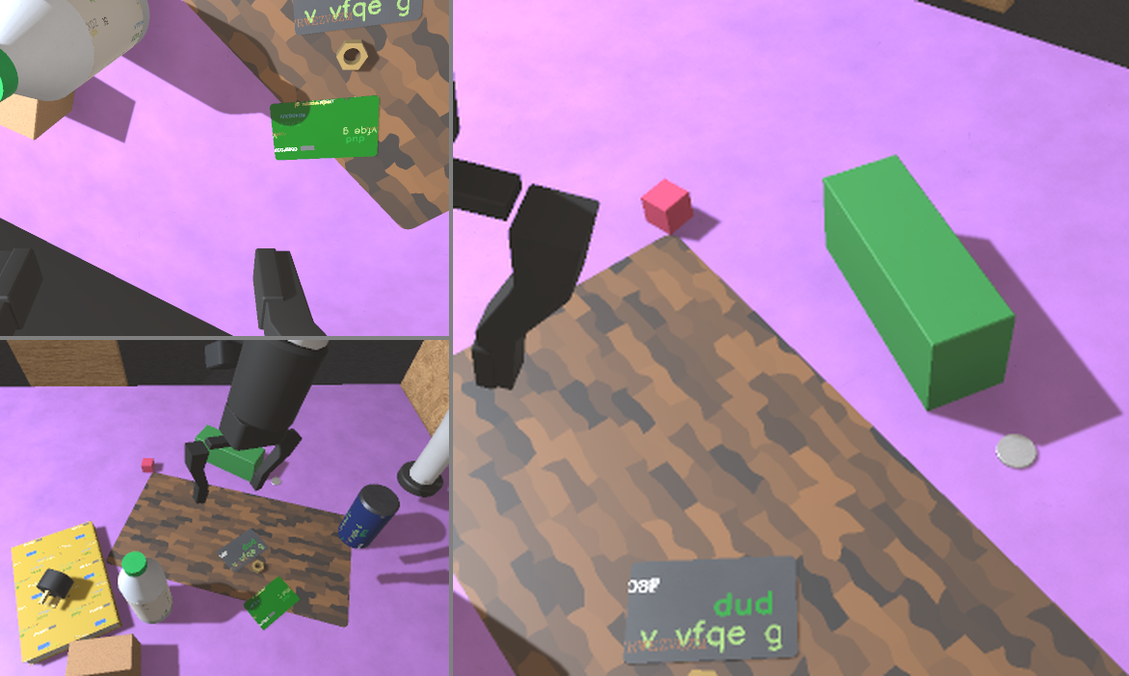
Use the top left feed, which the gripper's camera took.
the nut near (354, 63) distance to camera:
32.9cm
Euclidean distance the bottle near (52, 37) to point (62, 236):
32.8cm
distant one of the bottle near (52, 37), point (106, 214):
point (106, 214)
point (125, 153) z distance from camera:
42.4cm
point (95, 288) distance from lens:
62.0cm
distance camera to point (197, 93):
37.6cm
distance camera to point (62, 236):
50.7cm
